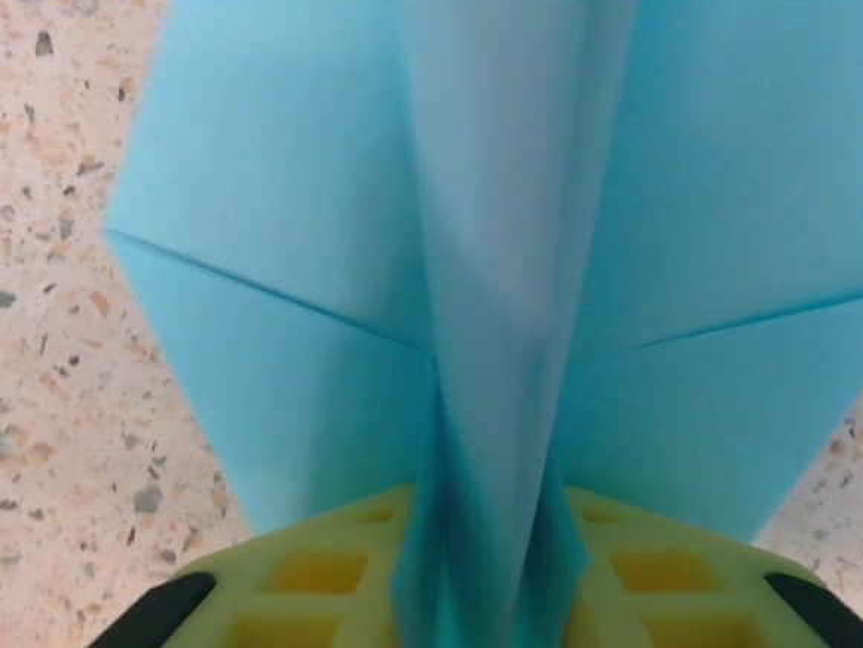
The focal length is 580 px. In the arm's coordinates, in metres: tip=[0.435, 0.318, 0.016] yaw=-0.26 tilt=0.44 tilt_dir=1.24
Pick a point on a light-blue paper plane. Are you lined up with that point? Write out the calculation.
Light-blue paper plane: pixel (505, 202)
Going straight down, the gripper lands at: (486, 513)
Gap right in the picture ≈ 0.003 m
Gap up in the picture ≈ 0.048 m
Picture right, in the arm's axes = (cos(yaw), sin(yaw)) = (cos(-0.26), sin(-0.26)) = (0.966, -0.257)
Picture up, in the arm's axes = (-sin(yaw), cos(yaw)) = (0.257, 0.966)
Move = gap right · picture right + gap up · picture up = 0.003 · (0.966, -0.257) + 0.048 · (0.257, 0.966) = (0.015, 0.046) m
Goal = tip + move = (0.435, 0.318) + (0.015, 0.046) = (0.450, 0.364) m
Distance to move = √(0.015² + 0.046²) = 0.048 m
Lined up (within 0.02 m)? 0.048 ≥ 0.02, so no
